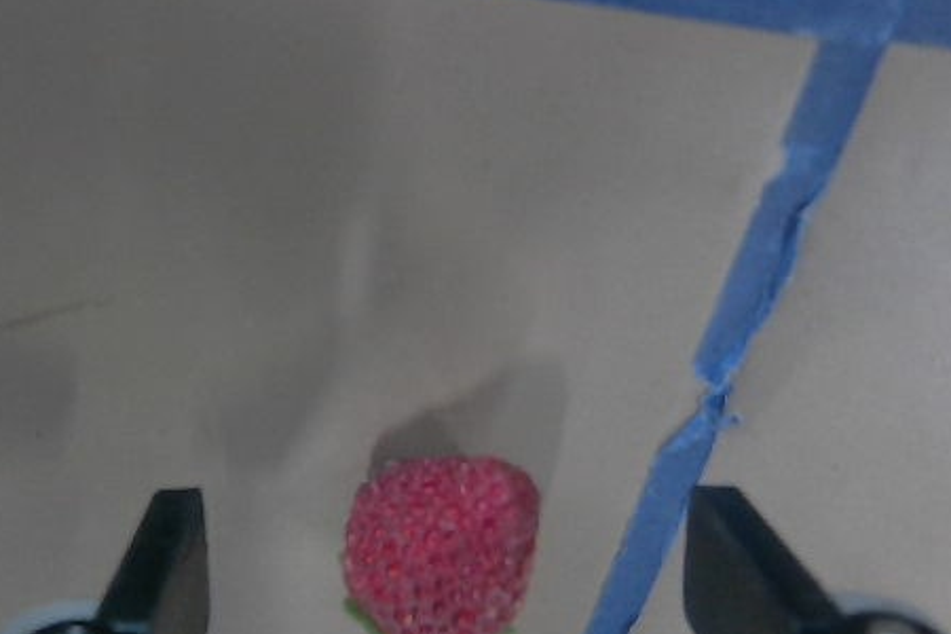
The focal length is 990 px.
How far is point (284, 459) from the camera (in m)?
0.166
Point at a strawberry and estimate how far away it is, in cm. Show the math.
Position in the image: (438, 548)
Edge pixels: (347, 542), (529, 568)
Size in the image = √((529 − 347)² + (568 − 542)²) = 184 px
Real size ≈ 2.8 cm
Distance = focal length × real size ÷ size in the image = 990 × 2.8 ÷ 184 = 15.1 cm
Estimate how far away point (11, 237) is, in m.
0.140
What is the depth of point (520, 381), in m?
0.161
